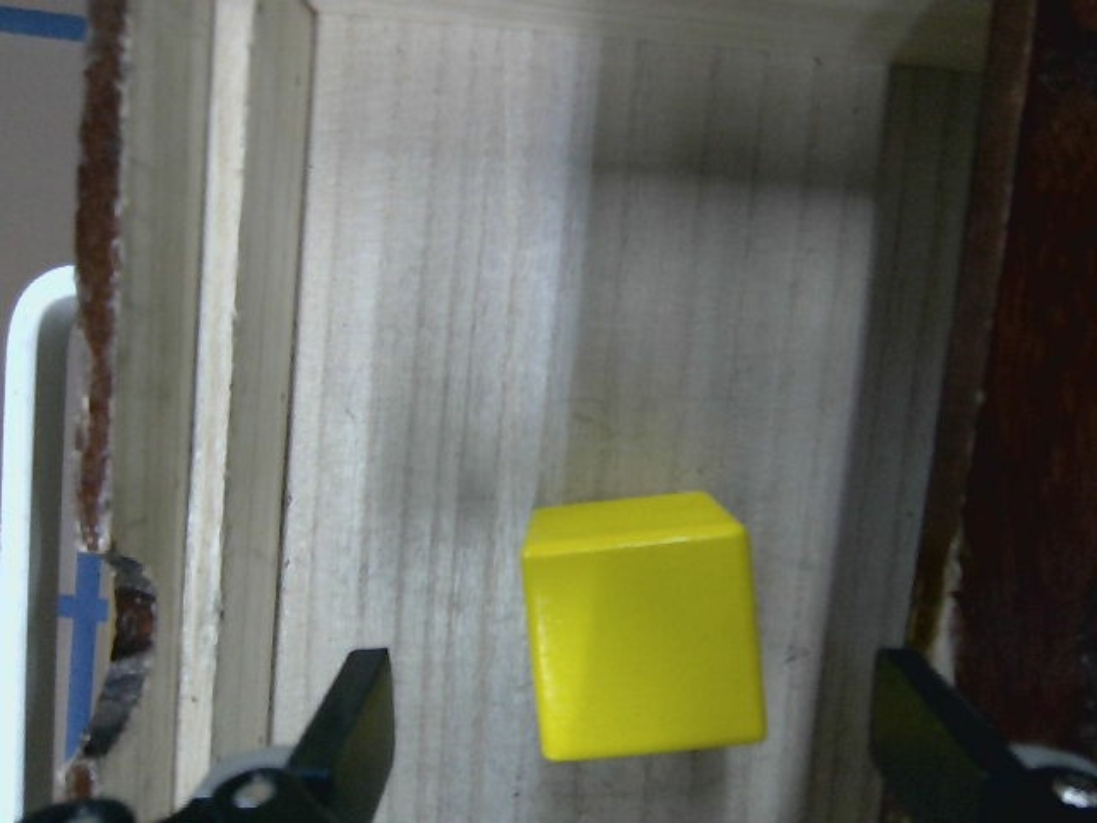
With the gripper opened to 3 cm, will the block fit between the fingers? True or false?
false
